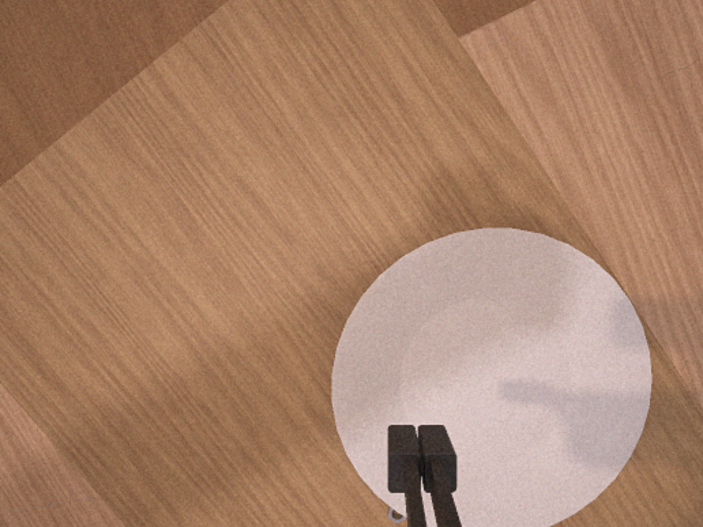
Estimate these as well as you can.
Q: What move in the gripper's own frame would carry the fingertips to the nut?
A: 0 cm to the left, 12 cm down, 14 cm forward.
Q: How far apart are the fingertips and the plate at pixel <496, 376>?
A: 15 cm.
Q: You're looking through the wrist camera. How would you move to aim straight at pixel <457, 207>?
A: 4 cm to the right, 11 cm up.
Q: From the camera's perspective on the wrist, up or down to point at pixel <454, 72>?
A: Up.
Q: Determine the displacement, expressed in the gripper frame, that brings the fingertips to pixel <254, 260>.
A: 10 cm to the left, 7 cm up, 14 cm forward.
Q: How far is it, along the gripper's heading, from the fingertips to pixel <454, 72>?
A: 13 cm.
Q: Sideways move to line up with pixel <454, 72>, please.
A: 3 cm to the right.
